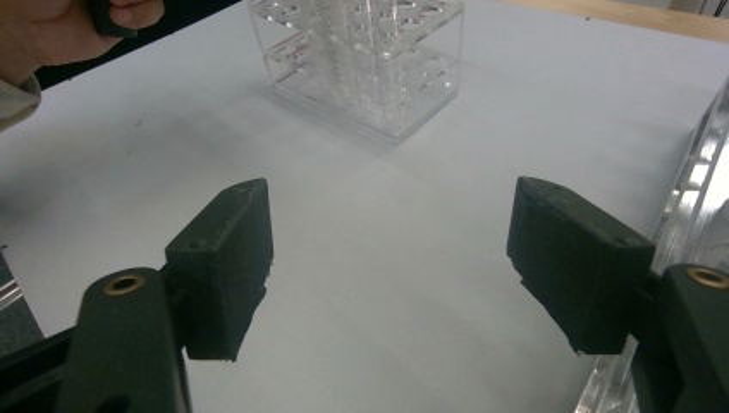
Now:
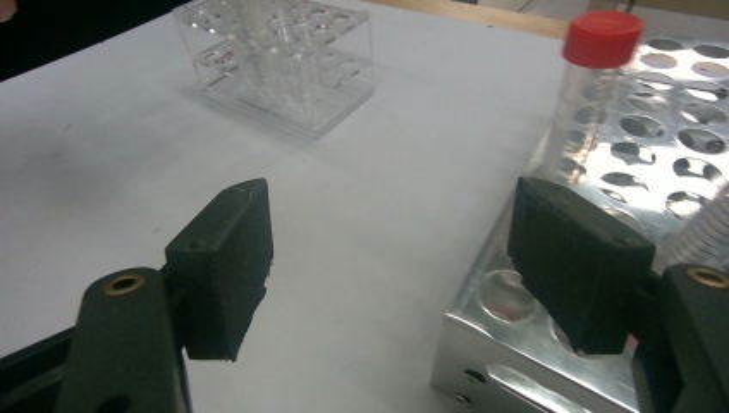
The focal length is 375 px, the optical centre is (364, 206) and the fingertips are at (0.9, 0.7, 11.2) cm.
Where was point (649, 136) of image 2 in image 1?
out of view
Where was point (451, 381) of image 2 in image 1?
out of view
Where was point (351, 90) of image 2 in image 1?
[436, 91]
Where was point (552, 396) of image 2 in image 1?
out of view
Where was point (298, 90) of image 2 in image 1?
[379, 91]
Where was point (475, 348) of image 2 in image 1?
out of view
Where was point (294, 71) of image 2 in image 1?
[376, 70]
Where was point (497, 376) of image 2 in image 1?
out of view
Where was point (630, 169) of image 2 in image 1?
out of view
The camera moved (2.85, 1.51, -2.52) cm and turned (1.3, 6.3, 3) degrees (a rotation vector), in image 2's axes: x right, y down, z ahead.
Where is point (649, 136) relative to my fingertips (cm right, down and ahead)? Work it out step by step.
Same point in image 1: out of view, so can't triangulate
Estimated depth ≈ 17.1 cm
Right of the camera = (x − centre x) × depth ÷ focal length = (649 − 364) × 17.1 ÷ 375 = 13.0 cm
Down from the camera = (y − centre y) × depth ÷ focal length = (136 − 206) × 17.1 ÷ 375 = -3.2 cm
Offset = (right, down, depth) − fingertips = (13.0, -3.2, 17.1) − (0.9, 0.7, 11.2) = (12.1, -3.9, 5.9) cm
Is that point where the fingertips would close? no
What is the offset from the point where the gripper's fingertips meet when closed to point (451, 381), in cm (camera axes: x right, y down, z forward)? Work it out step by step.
Same point in image 1: out of view, so can't triangulate
Estimated depth ≈ 15.7 cm
Right of the camera = (x − centre x) × depth ÷ focal length = (451 − 364) × 15.7 ÷ 375 = 3.6 cm
Down from the camera = (y − centre y) × depth ÷ focal length = (381 − 206) × 15.7 ÷ 375 = 7.3 cm
Offset = (right, down, depth) − fingertips = (3.6, 7.3, 15.7) − (0.9, 0.7, 11.2) = (2.7, 6.6, 4.5) cm
Is that point where the fingertips would close? no
